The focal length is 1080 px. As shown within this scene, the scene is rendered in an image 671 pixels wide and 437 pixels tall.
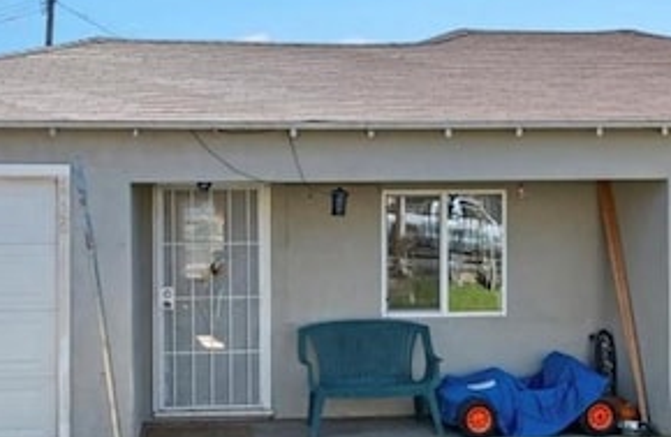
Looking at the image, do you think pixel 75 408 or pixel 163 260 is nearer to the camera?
pixel 75 408

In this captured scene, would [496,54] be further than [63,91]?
Yes

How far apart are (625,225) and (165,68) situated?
4.82 meters

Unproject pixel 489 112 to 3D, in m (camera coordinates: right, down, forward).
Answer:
(1.33, -0.92, 9.20)

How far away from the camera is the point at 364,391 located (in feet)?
32.3

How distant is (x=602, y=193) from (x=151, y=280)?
455 cm

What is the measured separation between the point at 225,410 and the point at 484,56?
465 centimetres

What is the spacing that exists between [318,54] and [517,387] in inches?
167

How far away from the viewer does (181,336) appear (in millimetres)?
10784

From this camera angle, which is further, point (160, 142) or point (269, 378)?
point (269, 378)

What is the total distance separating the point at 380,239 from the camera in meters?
10.6

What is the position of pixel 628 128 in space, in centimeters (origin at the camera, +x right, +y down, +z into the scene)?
(252, -77, 910)

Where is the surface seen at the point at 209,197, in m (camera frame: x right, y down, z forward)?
(-1.24, -0.21, 10.72)

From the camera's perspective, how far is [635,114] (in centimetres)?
912

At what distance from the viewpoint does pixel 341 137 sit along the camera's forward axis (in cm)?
909

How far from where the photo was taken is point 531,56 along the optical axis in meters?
11.7

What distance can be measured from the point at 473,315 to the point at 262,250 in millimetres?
2171

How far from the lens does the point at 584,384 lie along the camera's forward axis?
979 cm

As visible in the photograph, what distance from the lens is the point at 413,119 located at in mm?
8943

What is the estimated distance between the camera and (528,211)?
10740 millimetres

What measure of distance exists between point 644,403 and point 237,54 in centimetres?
552
